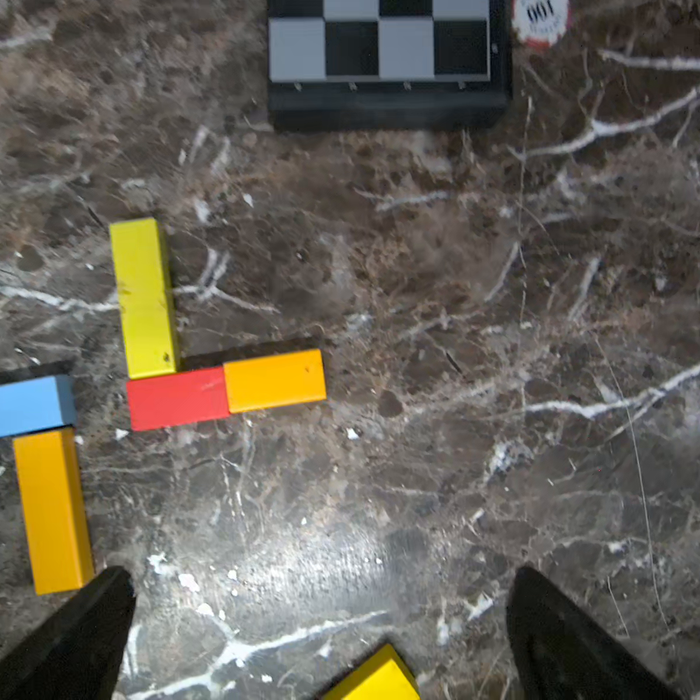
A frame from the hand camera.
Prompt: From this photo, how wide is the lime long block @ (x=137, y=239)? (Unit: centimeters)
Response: 3.2 cm

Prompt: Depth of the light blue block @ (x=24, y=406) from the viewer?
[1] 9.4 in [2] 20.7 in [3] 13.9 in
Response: [1]

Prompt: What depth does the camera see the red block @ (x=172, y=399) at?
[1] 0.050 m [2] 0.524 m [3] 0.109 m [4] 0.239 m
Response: [4]

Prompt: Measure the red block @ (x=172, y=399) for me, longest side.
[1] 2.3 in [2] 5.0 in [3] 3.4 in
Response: [1]

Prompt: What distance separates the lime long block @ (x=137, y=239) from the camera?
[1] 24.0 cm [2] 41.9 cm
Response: [1]

